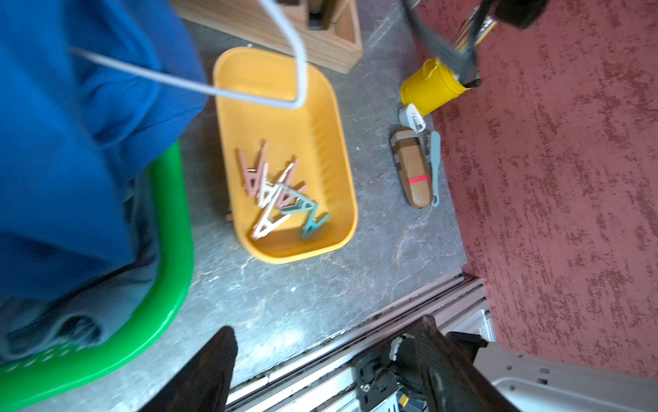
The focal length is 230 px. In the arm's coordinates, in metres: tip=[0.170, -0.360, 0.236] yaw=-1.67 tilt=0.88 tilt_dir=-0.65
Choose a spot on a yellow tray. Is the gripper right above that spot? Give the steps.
Yellow tray: at (320, 89)
Where the gripper would land: (227, 290)
Offset right in the image ≈ 0.095 m
Offset up in the image ≈ 0.266 m
Image right, in the arm's axes = (cos(yaw), sin(yaw)) = (cos(-1.67), sin(-1.67)) = (-0.099, -0.995)
Image up, in the arm's axes = (-sin(yaw), cos(yaw)) = (0.995, -0.099)
Move = offset right × image right + offset up × image up = 0.095 × (-0.099, -0.995) + 0.266 × (0.995, -0.099) = (0.255, -0.121) m
Goal = tip + move = (0.170, -0.360) + (0.255, -0.121) = (0.425, -0.481) m
Distance to move = √(0.255² + (-0.121)²) = 0.282 m
Lined up (within 0.02 m)? 0.282 ≥ 0.02, so no
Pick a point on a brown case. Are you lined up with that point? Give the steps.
Brown case: at (413, 171)
Where the gripper would land: (227, 290)
Offset right in the image ≈ 0.321 m
Offset up in the image ≈ 0.198 m
Image right, in the arm's axes = (cos(yaw), sin(yaw)) = (cos(-1.67), sin(-1.67)) = (-0.099, -0.995)
Image up, in the arm's axes = (-sin(yaw), cos(yaw)) = (0.995, -0.099)
Move = offset right × image right + offset up × image up = 0.321 × (-0.099, -0.995) + 0.198 × (0.995, -0.099) = (0.165, -0.339) m
Goal = tip + move = (0.170, -0.360) + (0.165, -0.339) = (0.335, -0.699) m
Distance to move = √(0.165² + (-0.339)²) = 0.377 m
Lined up (within 0.02 m)? 0.377 ≥ 0.02, so no
